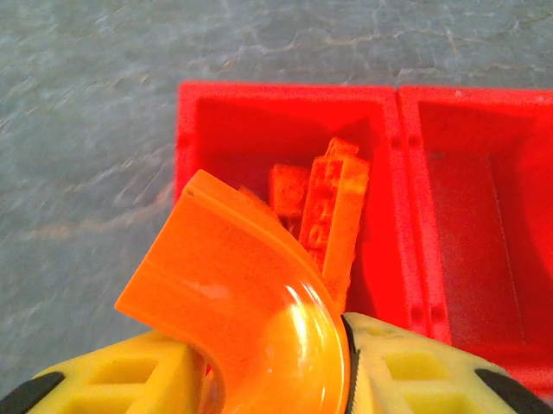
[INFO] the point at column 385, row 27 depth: 29.5cm.
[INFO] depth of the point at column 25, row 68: 25.9cm.
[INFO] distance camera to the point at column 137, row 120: 25.6cm.
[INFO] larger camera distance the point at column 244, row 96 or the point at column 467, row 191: The point at column 467, row 191.
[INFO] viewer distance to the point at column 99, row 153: 24.8cm.
